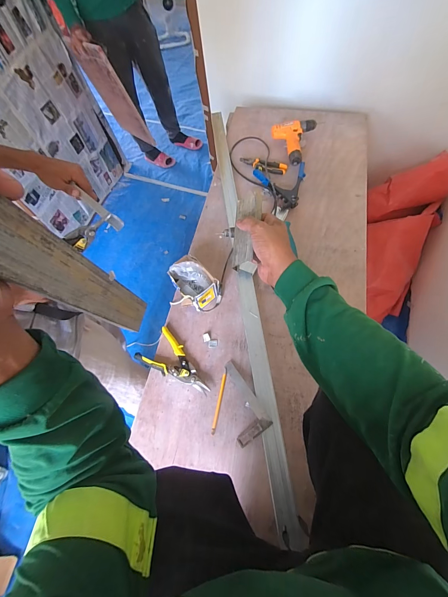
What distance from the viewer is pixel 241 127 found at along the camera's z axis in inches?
48.95

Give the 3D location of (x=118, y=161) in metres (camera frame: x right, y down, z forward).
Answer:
(-0.774, -1.005, 2.110)

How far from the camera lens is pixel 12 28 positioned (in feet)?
4.112

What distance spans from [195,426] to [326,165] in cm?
108.0

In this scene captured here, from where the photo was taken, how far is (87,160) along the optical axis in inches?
72.03

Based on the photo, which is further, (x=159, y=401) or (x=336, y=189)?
(x=336, y=189)

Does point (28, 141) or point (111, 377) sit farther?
point (28, 141)

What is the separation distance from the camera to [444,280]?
3.898 feet

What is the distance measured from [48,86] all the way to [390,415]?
6.529 ft

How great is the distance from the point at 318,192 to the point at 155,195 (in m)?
1.367

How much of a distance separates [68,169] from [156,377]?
570mm

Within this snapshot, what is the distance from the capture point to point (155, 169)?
217.8cm

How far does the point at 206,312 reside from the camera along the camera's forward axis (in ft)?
2.859

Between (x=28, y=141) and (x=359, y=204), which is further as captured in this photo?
(x=28, y=141)

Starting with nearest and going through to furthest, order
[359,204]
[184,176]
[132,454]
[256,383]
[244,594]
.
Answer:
1. [244,594]
2. [132,454]
3. [256,383]
4. [359,204]
5. [184,176]

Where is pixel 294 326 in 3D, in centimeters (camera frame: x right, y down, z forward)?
(10.2, 4.1, 38.7)

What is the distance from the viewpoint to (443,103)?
120.2 cm

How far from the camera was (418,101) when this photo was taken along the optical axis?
4.109ft

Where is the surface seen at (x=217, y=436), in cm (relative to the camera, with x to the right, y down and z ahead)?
(-1.6, 36.3, 71.3)

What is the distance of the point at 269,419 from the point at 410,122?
1.553 meters

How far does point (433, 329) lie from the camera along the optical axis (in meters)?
1.210

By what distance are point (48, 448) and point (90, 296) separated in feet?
0.501

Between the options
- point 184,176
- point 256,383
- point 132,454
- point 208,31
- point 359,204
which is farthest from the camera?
point 184,176
